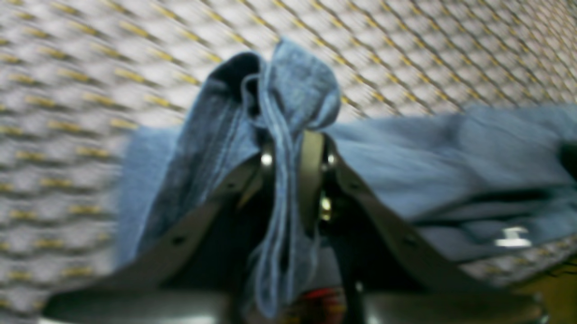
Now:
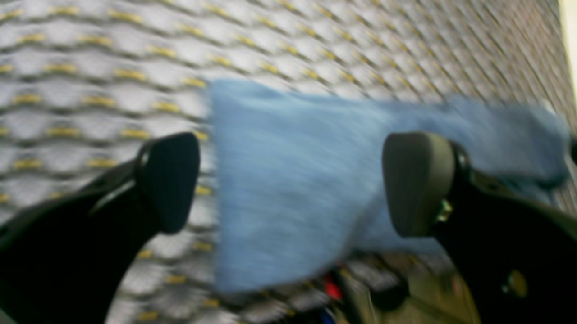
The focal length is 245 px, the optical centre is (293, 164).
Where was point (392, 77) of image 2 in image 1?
[394, 92]
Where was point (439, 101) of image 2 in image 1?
[453, 109]
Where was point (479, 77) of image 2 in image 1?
[503, 77]
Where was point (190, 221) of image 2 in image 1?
hidden
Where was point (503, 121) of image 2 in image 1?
[537, 126]
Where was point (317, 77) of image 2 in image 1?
hidden
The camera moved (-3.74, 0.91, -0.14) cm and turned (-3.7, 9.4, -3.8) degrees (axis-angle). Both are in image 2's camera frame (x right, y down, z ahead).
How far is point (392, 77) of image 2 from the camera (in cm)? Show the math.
Same point in image 1: (394, 92)
Lens distortion: small
Without the rotation = (394, 92) rotated by (3.7, -9.4, 3.8) degrees = (356, 84)
Shift in x = 356 - 392 = -36 px
Pixels from centre = 356 - 293 = 63 px
Depth = (focal length * move right - pixels from centre * move ahead) / shift = (245 * (-3.74) - 63 * (-0.14)) / (-36) = (-916.3 - (-8.82)) / (-36) = -907.48 / (-36) = 25.2 cm
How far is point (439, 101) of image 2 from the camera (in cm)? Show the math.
Same point in image 1: (453, 109)
Lens distortion: small
Without the rotation = (453, 109) rotated by (3.7, -9.4, 3.8) degrees = (406, 106)
Shift in x = 406 - 439 = -33 px
Pixels from centre = 406 - 293 = 113 px
Depth = (focal length * move right - pixels from centre * move ahead) / shift = (245 * (-3.74) - 113 * (-0.14)) / (-33) = (-916.3 - (-15.82)) / (-33) = -900.48 / (-33) = 27.3 cm
